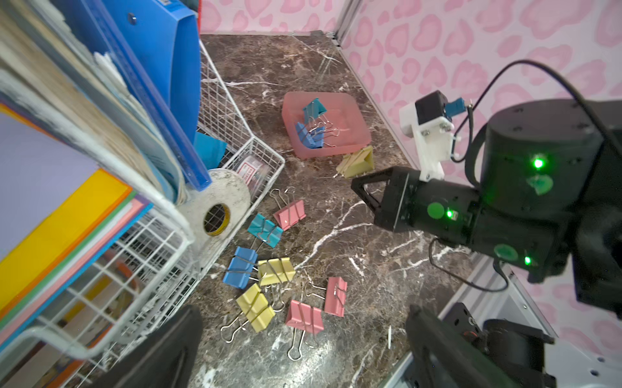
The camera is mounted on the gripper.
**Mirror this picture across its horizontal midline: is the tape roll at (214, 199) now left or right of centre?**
left

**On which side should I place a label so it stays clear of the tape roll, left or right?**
right

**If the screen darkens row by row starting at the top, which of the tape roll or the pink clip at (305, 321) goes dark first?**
the tape roll

